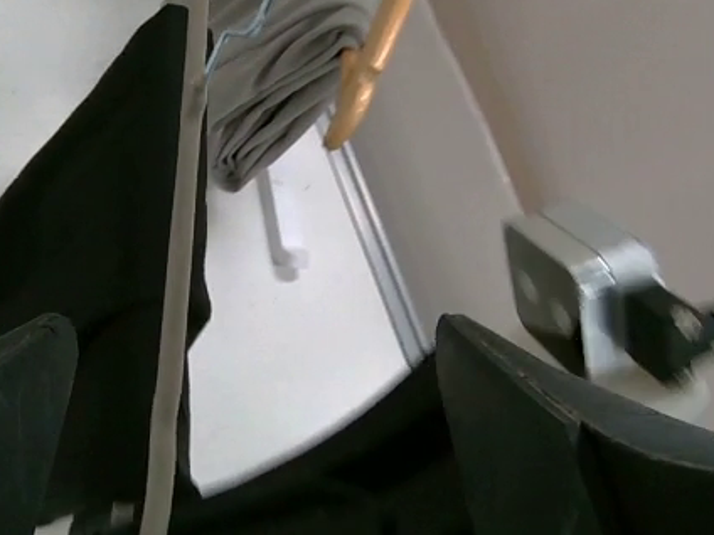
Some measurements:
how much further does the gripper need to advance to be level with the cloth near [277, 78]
about 34.3 cm
